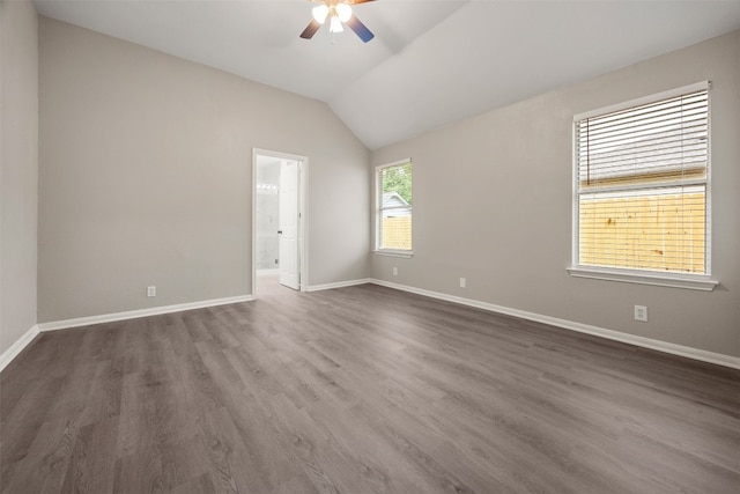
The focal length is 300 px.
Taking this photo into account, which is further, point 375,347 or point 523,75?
point 523,75

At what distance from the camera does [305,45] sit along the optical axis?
3.65 metres

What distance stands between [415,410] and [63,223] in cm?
396

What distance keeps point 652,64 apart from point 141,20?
500 cm

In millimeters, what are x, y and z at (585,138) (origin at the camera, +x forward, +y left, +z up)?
(3121, -2226, 1122)

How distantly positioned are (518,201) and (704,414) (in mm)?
2425

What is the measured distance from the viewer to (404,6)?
9.80ft

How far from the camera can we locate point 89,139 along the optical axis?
131 inches

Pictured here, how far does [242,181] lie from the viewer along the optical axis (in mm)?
4371

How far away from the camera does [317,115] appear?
517 cm

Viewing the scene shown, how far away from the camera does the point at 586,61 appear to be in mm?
2902

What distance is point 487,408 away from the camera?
1.77 metres

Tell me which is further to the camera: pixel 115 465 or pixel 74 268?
pixel 74 268

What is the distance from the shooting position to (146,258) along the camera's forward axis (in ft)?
12.0

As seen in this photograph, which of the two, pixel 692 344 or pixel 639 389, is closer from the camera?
pixel 639 389

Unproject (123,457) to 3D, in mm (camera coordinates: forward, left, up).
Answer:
(1376, 1123, -958)

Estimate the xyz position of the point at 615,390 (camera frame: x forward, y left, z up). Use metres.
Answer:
(1.99, -1.61, -0.94)

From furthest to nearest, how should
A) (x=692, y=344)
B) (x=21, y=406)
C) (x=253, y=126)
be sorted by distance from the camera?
(x=253, y=126), (x=692, y=344), (x=21, y=406)

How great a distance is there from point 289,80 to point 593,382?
496cm

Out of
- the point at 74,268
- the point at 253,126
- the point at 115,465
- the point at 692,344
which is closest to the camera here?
the point at 115,465

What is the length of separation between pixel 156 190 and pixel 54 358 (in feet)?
6.69

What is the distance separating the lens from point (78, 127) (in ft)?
10.7

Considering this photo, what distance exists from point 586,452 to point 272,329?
271 cm
